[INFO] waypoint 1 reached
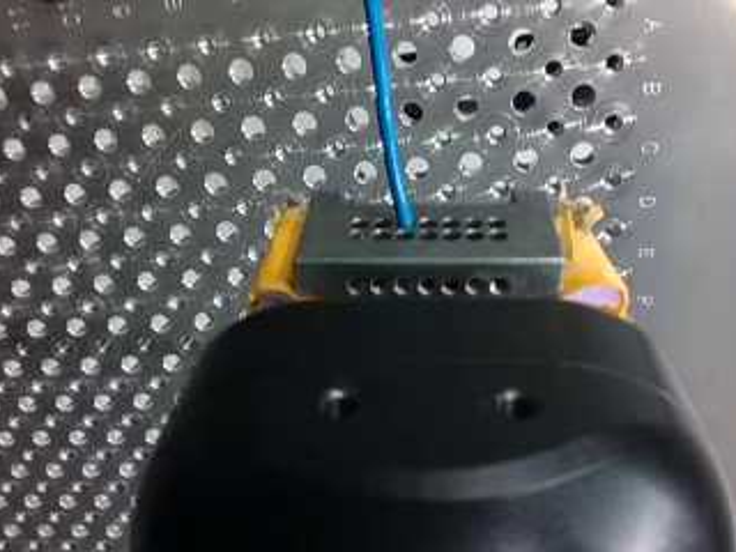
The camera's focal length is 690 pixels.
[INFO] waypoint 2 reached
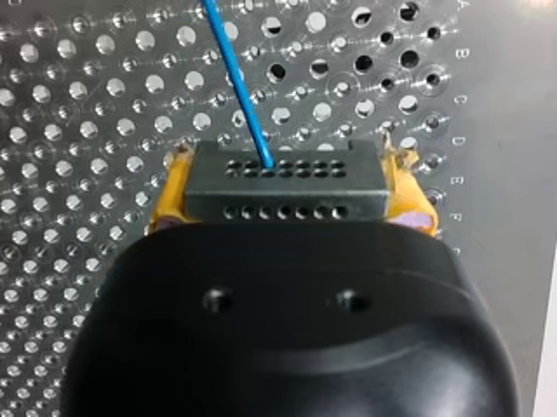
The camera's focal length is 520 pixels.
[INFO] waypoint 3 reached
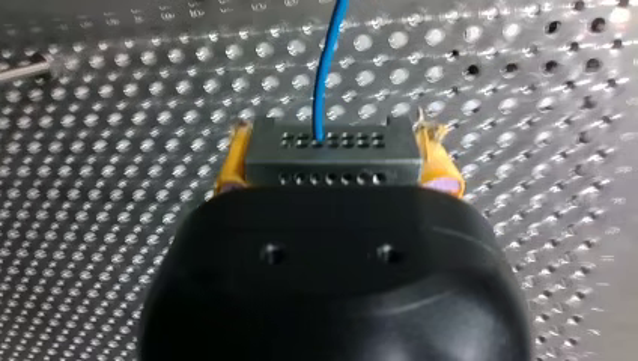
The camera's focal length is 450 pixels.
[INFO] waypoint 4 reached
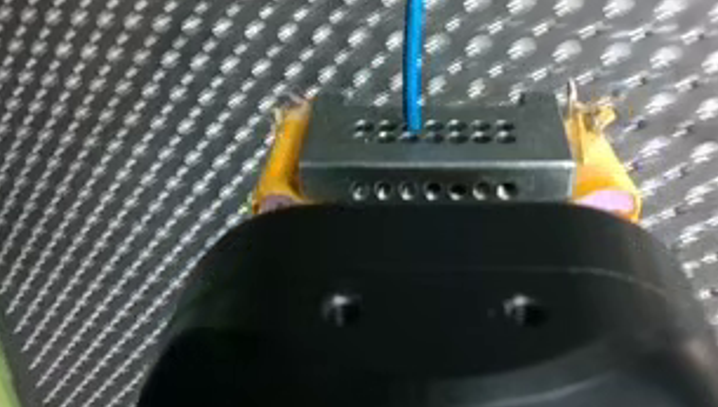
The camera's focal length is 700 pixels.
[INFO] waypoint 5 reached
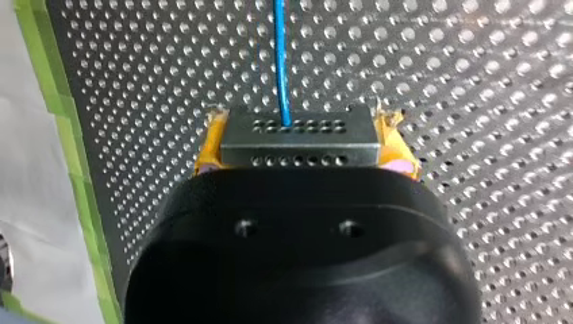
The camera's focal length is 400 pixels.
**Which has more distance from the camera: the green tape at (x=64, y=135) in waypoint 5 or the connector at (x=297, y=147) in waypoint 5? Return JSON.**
{"answer": "green tape"}

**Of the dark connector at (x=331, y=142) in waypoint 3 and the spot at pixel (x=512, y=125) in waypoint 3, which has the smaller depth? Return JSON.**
{"answer": "dark connector at (x=331, y=142) in waypoint 3"}

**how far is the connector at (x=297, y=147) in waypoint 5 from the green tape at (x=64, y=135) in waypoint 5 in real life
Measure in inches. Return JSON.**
{"answer_in": 19.0}

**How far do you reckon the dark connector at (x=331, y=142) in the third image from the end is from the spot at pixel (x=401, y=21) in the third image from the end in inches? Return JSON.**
{"answer_in": 6.0}

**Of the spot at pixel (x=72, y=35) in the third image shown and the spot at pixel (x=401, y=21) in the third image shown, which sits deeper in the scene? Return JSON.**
{"answer": "spot at pixel (x=72, y=35) in the third image shown"}

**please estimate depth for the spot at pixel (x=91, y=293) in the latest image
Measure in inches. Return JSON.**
{"answer_in": 25.5}

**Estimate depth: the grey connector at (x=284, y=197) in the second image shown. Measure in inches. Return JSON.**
{"answer_in": 4.7}

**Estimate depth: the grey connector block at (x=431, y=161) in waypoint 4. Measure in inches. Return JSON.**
{"answer_in": 4.7}

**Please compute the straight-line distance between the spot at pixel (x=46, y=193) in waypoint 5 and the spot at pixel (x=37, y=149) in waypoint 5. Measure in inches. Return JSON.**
{"answer_in": 2.9}

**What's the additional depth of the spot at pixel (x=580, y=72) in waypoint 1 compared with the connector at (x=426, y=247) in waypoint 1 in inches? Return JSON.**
{"answer_in": 4.4}

